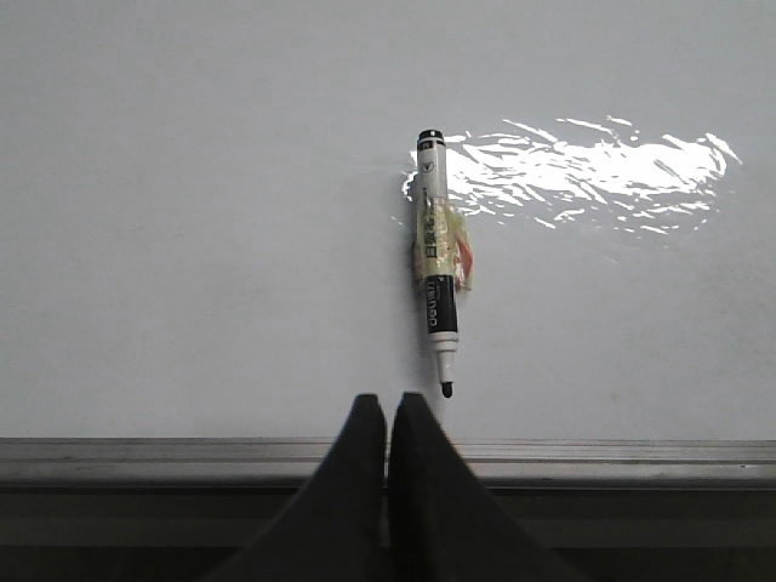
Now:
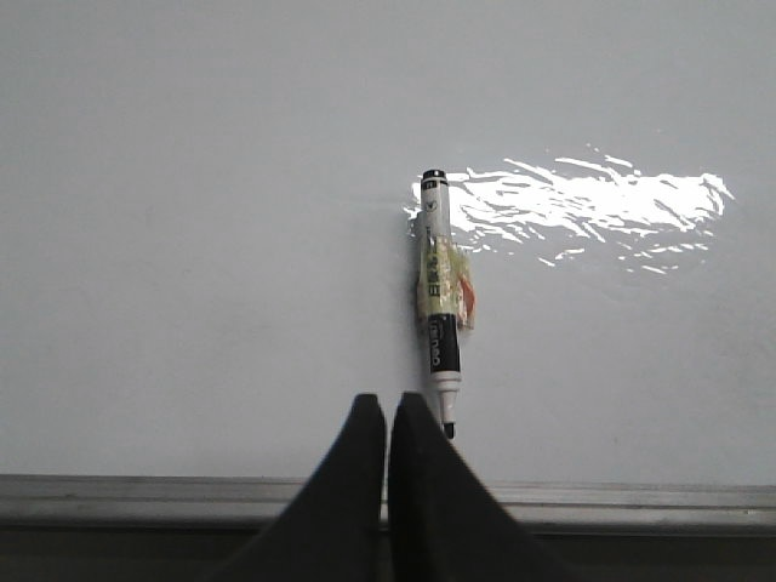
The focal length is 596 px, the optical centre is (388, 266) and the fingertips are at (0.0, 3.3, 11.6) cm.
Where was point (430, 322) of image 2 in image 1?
[427, 284]
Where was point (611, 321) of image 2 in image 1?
[611, 282]
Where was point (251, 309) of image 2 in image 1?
[245, 273]
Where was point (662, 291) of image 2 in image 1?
[663, 251]
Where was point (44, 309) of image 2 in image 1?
[37, 276]
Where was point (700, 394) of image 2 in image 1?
[699, 352]
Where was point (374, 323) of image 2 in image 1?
[370, 285]
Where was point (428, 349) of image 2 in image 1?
[425, 311]
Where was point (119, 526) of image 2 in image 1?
[119, 487]
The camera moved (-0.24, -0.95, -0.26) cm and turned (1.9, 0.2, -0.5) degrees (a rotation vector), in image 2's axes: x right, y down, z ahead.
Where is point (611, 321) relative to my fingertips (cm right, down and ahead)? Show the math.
In image 1: (611, 282)
Lens distortion: small
Corrected for the turn = (611, 282) rotated by (-1.9, -0.2, 0.5) degrees = (609, 304)
Parallax in y = 304 - 321 = -17 px
Pixels from centre = 304 - 266 = 38 px
Depth = (focal length × move down - pixels from centre × move ahead) / parallax = (596 × (-0.95) - 38 × (-0.26)) / (-17) = (-566.2 - (-9.88)) / (-17) = -556.32 / (-17) = 32.7 cm
Right of the camera = (x - centre x) × depth / focal length = (611 - 388) × 32.7 / 596 = 12.2 cm
Down from the camera = (y - centre y) × depth / focal length = (321 - 266) × 32.7 / 596 = 3.0 cm
Offset = (right, down, depth) - fingertips = (12.2, 3.0, 32.7) - (0.0, 3.3, 11.6) = (12.2, -0.3, 21.1) cm
If I closed now, would that point be between the fingertips? no
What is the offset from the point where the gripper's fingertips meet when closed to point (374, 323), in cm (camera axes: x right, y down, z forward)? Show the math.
In image 1: (370, 285)
Lens distortion: small
Corrected for the turn = (370, 285) rotated by (-1.9, -0.2, 0.5) degrees = (368, 305)
Parallax in y = 305 - 323 = -18 px
Pixels from centre = 305 - 266 = 39 px
Depth = (focal length × move down - pixels from centre × move ahead) / parallax = (596 × (-0.95) - 39 × (-0.26)) / (-18) = (-566.2 - (-10.14)) / (-18) = -556.06 / (-18) = 30.9 cm
Right of the camera = (x - centre x) × depth / focal length = (374 - 388) × 30.9 / 596 = -0.7 cm
Down from the camera = (y - centre y) × depth / focal length = (323 - 266) × 30.9 / 596 = 3.0 cm
Offset = (right, down, depth) - fingertips = (-0.7, 3.0, 30.9) - (0.0, 3.3, 11.6) = (-0.7, -0.3, 19.3) cm
If I closed now, would that point be between the fingertips? no
